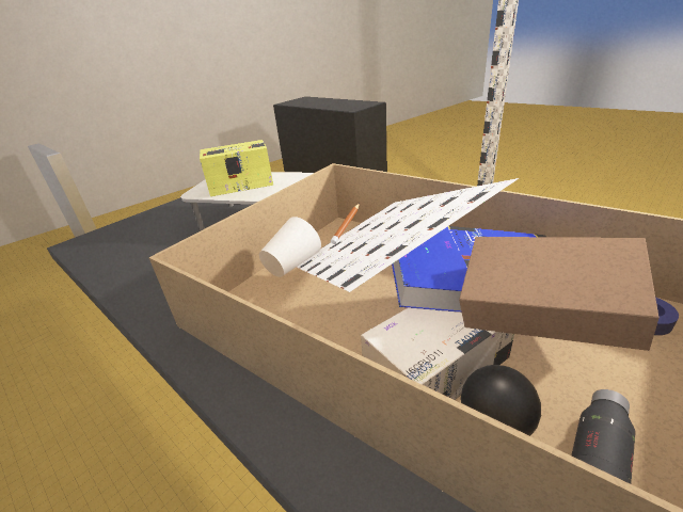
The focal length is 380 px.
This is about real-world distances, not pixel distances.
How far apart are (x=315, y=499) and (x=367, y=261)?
0.741ft

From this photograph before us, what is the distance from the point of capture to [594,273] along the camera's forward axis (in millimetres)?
340

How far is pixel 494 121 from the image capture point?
187.9 centimetres

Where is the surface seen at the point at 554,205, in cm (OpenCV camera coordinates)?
(30.6, -7.3, 54.0)

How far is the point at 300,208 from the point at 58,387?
124.6cm

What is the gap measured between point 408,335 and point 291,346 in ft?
0.407

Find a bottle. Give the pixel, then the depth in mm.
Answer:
(606, 435), 319 mm

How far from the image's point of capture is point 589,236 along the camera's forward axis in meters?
0.532

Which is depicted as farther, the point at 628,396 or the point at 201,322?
the point at 201,322

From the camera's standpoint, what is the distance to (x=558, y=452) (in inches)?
9.31

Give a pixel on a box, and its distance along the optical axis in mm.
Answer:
(562, 289), 339 mm

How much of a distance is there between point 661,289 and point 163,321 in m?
0.706

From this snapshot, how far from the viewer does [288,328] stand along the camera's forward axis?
359mm

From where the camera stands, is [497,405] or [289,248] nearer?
[497,405]

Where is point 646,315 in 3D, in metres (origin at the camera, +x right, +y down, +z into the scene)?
(0.241, 0.047, 0.297)

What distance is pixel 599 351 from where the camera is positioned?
17.62 inches

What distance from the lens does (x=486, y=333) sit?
39.5cm

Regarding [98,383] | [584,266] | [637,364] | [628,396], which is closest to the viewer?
[584,266]

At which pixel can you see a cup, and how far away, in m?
(290, 246), 0.553 m

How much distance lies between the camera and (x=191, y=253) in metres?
0.536

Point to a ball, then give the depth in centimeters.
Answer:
(504, 397), 33.1 centimeters
